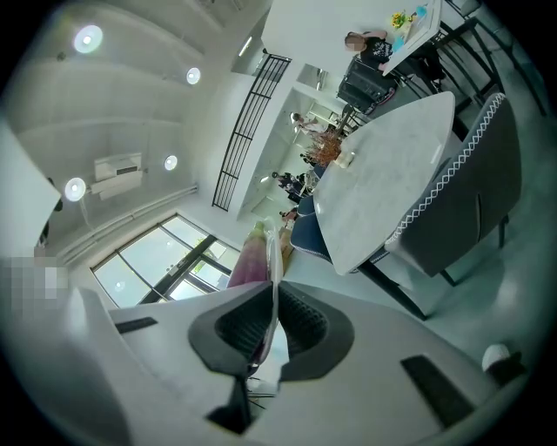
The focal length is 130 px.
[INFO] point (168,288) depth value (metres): 2.44
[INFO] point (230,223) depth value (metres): 5.02
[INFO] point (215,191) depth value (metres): 5.07
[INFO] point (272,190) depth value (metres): 6.95
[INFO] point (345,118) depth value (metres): 2.14
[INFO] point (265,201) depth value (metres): 7.16
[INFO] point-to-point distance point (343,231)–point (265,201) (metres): 6.86
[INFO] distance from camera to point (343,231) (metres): 0.44
